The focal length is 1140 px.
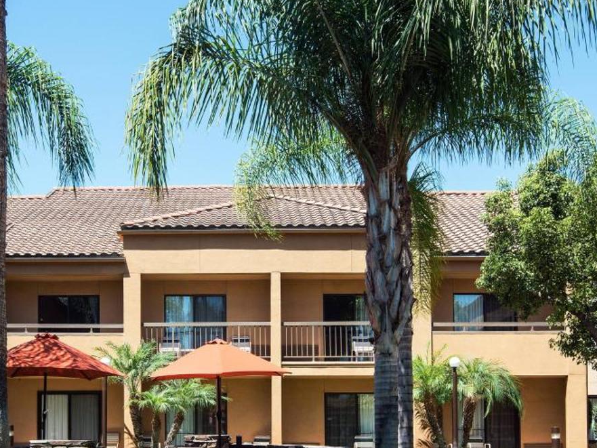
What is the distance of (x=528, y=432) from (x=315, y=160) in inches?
670

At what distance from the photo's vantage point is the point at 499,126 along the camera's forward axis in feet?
60.6

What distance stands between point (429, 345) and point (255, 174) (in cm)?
1222

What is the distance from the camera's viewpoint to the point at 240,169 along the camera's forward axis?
2337 centimetres

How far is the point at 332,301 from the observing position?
35505 mm

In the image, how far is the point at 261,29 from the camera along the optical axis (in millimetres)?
16638

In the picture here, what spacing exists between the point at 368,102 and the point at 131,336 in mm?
18560

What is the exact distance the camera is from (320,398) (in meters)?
34.7

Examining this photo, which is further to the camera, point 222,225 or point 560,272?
point 222,225

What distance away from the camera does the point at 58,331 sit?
1360 inches

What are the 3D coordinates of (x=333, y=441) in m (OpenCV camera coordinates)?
(1.09, 6.73, 35.03)

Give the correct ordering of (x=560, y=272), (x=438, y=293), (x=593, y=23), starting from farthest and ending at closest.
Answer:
(x=438, y=293) > (x=560, y=272) > (x=593, y=23)

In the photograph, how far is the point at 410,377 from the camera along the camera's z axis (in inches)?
706

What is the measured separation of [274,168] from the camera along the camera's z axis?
22.5 meters

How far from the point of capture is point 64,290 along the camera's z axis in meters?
35.3

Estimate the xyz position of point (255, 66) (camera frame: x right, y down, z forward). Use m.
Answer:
(-0.63, -2.25, 16.45)

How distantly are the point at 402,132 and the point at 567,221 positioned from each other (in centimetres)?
533

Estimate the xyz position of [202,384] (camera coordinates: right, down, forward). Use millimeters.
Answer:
(-2668, 4453, 31281)

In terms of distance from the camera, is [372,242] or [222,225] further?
[222,225]

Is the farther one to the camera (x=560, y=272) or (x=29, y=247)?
(x=29, y=247)

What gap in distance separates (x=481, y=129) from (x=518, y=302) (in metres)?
4.94

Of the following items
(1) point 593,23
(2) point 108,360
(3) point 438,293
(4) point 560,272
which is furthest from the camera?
(2) point 108,360

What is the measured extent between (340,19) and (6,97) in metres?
5.72
